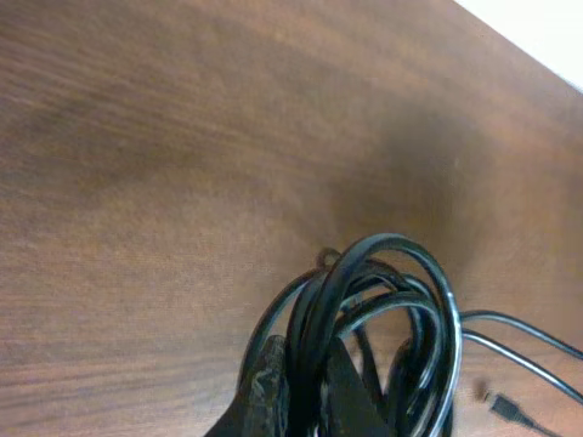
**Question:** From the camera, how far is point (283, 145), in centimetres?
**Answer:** 31.1 centimetres.

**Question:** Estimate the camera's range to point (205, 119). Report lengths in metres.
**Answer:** 0.280 metres.

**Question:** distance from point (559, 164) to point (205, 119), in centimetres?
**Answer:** 52.0 centimetres.

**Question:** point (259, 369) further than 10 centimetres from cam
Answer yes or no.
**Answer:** No.

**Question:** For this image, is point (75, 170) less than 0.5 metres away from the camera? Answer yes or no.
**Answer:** Yes.

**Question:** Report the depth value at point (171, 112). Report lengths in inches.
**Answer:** 10.6 inches.

